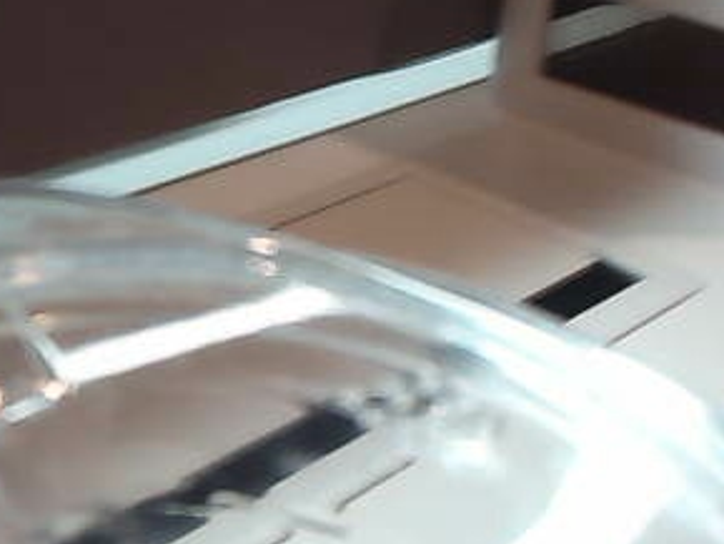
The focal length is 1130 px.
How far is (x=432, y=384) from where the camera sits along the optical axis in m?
0.278

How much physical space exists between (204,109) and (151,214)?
45mm

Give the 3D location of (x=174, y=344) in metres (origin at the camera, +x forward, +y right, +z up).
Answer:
(0.286, -0.048, -0.018)

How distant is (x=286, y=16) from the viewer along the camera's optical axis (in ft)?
1.224

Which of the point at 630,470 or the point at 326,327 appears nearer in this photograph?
the point at 630,470

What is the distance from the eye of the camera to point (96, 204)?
33.2 centimetres

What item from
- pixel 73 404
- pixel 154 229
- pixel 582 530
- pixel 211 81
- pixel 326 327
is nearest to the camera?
pixel 582 530

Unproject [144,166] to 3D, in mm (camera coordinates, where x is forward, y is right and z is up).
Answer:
(377, -72, 35)

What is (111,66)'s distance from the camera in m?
0.333

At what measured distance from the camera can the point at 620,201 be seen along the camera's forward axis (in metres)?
0.378

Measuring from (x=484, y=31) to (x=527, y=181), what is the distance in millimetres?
82

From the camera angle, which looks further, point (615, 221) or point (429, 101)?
point (429, 101)

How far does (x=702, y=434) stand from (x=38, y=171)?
197 millimetres

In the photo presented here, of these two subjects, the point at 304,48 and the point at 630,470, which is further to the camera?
the point at 304,48

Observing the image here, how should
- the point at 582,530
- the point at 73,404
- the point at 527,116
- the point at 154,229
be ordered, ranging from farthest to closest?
1. the point at 527,116
2. the point at 154,229
3. the point at 73,404
4. the point at 582,530

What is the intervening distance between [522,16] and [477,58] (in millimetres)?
34

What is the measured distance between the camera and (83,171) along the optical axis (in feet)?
1.164

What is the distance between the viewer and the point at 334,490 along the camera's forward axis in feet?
0.791

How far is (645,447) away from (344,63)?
192mm

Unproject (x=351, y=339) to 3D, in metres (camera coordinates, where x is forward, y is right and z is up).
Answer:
(0.293, -0.003, -0.017)

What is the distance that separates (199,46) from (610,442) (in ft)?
0.581

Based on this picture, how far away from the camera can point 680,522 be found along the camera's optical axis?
0.238 meters

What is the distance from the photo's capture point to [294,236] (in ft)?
1.129
